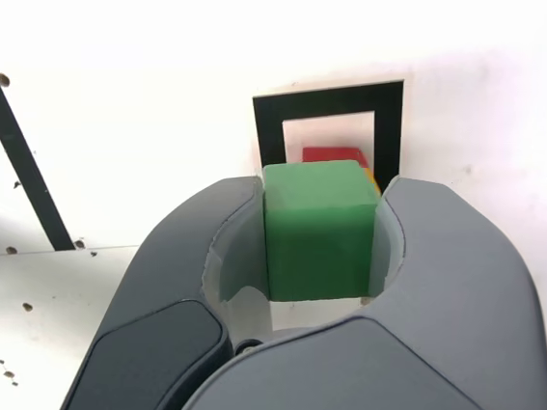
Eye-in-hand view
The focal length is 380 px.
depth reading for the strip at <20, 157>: 27.8 cm.
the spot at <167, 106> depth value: 25.6 cm.
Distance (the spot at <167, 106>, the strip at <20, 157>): 12.4 cm.
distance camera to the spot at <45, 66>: 24.6 cm.
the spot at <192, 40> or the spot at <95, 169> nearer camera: The spot at <192, 40>.
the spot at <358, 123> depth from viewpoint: 25.7 cm.
